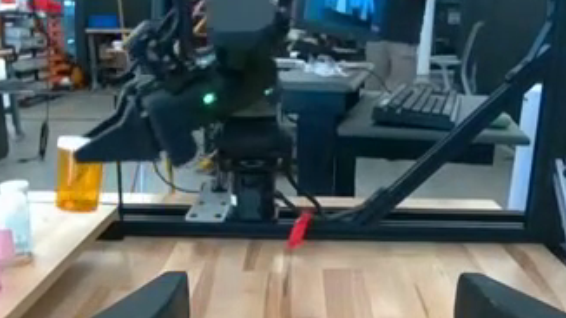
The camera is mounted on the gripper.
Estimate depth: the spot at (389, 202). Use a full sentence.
The spot at (389, 202) lies at roughly 69.1 centimetres from the camera.

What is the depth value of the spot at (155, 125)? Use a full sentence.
The spot at (155, 125) is at a depth of 48.2 centimetres.

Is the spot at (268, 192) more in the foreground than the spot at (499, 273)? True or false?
false

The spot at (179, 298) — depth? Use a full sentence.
In this image, the depth of the spot at (179, 298) is roughly 9.5 centimetres.

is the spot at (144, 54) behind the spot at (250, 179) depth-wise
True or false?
false

